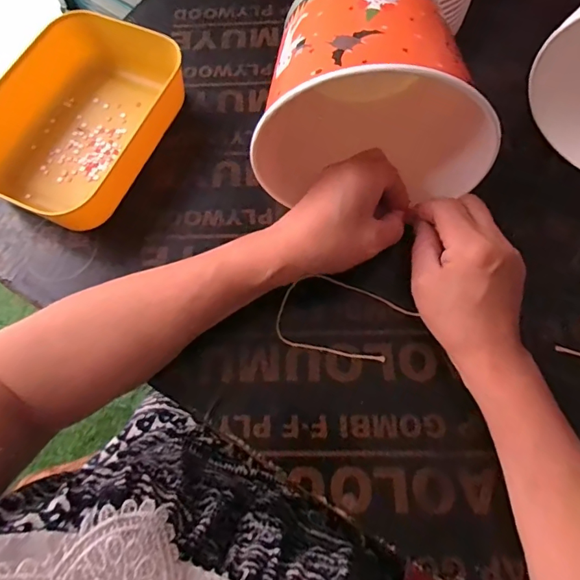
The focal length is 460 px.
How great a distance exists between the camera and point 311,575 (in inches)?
12.21

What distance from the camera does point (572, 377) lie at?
0.348 metres

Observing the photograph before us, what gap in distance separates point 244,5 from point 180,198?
0.801 feet

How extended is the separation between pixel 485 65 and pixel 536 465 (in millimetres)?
342

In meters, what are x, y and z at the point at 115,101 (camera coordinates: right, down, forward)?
(-0.176, -0.191, 0.426)

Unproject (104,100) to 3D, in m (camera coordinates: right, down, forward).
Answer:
(-0.186, -0.191, 0.423)

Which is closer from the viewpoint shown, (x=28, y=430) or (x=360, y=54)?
(x=360, y=54)

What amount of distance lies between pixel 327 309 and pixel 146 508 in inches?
7.00

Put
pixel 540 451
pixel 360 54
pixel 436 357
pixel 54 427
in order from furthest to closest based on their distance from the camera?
pixel 436 357
pixel 54 427
pixel 540 451
pixel 360 54

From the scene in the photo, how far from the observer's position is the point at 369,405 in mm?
348

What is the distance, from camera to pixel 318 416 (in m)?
0.348

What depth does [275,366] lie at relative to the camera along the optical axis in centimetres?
35.7

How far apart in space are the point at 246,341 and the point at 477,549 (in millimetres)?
200

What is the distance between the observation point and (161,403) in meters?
0.600

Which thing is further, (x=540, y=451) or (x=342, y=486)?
(x=342, y=486)

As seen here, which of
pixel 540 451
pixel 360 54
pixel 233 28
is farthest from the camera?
pixel 233 28

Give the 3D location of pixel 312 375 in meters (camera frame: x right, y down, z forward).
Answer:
(0.015, 0.059, 0.355)

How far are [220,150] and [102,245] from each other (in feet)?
0.441

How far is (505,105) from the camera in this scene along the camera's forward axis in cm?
39.8

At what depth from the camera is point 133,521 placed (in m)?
0.265

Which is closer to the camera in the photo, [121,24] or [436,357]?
[436,357]

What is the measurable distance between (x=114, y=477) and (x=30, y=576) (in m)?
0.080

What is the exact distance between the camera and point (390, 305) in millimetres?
365
